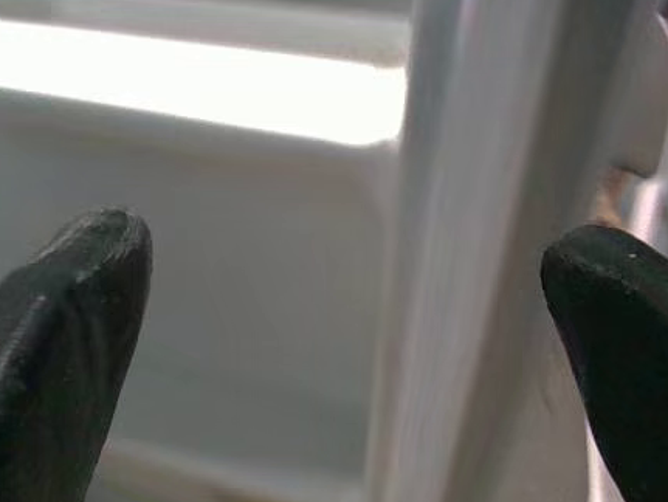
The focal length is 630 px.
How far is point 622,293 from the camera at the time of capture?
0.272 feet

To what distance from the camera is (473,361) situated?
0.193m

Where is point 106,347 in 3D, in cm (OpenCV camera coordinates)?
(-3.0, 1.3, 8.2)

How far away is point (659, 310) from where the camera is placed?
0.076 m

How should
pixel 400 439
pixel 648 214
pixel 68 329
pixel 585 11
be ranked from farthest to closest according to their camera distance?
pixel 648 214 > pixel 400 439 > pixel 585 11 > pixel 68 329

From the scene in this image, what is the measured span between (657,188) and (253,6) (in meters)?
0.573

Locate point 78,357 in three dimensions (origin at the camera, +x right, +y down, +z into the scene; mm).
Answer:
(-30, 12, 72)

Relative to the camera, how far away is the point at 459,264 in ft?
0.551

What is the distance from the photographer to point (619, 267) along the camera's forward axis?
86mm

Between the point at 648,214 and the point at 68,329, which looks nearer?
the point at 68,329

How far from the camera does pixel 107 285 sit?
0.081m

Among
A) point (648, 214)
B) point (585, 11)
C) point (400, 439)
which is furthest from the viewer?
point (648, 214)

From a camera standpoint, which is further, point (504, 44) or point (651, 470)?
point (504, 44)

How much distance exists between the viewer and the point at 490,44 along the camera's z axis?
0.129 meters

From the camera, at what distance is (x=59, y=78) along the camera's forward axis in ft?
0.583

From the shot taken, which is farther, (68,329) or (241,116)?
(241,116)

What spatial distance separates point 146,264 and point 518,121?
9.0cm

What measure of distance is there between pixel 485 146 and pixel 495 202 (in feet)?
0.053

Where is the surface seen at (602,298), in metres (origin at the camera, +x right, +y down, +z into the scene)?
(0.037, 0.006, 0.088)

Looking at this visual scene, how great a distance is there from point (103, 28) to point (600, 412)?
0.535 ft

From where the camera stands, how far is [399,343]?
0.634ft

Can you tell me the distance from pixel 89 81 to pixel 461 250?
117mm

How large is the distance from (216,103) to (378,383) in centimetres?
10.8
